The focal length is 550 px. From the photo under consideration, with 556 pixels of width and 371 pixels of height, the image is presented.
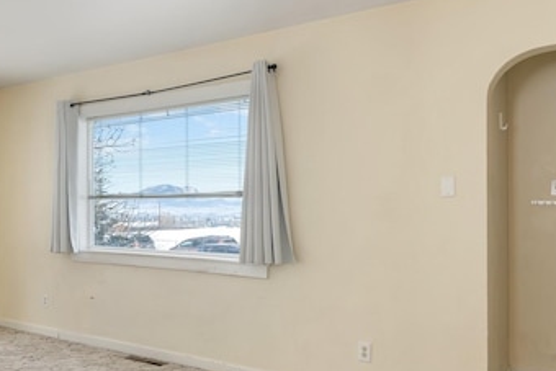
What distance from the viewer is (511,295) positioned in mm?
4181

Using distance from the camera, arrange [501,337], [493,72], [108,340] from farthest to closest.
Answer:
1. [108,340]
2. [501,337]
3. [493,72]

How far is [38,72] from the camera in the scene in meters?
4.83

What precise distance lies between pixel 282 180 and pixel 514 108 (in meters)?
1.79

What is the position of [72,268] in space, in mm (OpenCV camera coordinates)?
(-1890, 767, 4863)

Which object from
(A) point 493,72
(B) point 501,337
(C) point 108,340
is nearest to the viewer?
(A) point 493,72

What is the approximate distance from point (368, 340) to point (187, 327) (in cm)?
148

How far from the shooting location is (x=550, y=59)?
13.4 ft

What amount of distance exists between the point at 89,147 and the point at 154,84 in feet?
3.28

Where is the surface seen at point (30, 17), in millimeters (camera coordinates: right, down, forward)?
(-1582, -1074, 3390)

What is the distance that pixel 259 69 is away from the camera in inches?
151

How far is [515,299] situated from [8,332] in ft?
14.6

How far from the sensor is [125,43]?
4.06 m

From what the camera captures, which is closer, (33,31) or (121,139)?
(33,31)

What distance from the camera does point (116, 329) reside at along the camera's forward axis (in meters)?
4.60

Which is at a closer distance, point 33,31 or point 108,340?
point 33,31

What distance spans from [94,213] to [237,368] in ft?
6.66

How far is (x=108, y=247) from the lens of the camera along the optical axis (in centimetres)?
485

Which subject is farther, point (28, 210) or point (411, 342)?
point (28, 210)

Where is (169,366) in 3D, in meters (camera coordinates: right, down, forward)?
(-0.85, 1.41, 4.15)

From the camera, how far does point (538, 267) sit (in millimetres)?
4121

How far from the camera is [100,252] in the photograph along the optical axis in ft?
15.6

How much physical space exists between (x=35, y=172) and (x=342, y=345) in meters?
3.37
